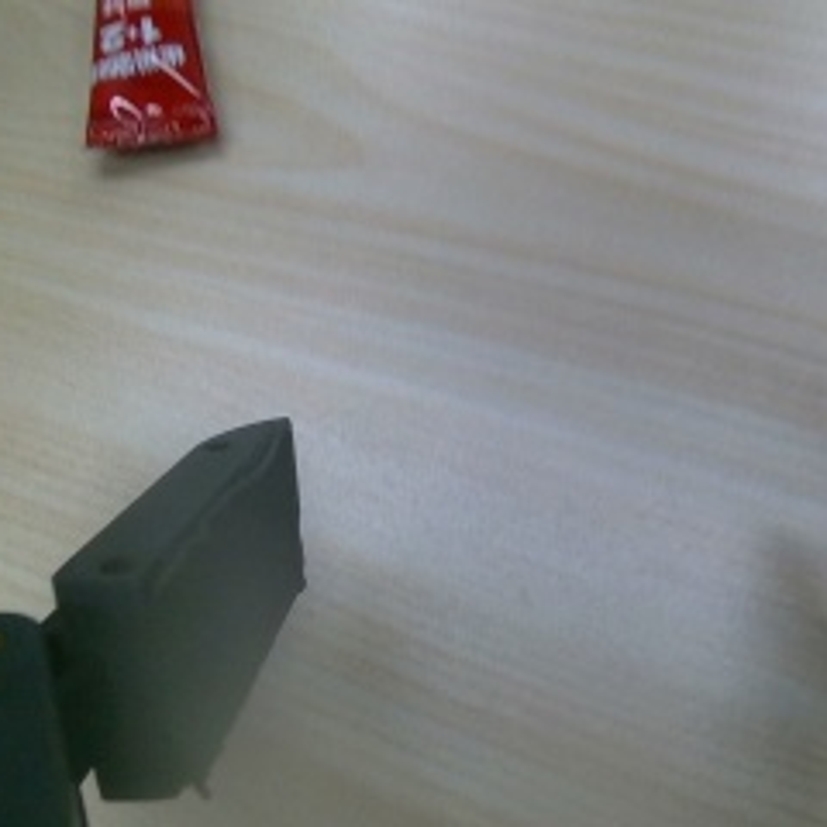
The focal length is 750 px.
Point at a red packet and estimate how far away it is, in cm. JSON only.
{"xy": [149, 80], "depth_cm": 15.6}
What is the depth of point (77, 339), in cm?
14.0
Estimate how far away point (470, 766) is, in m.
0.11
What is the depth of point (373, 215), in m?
0.15
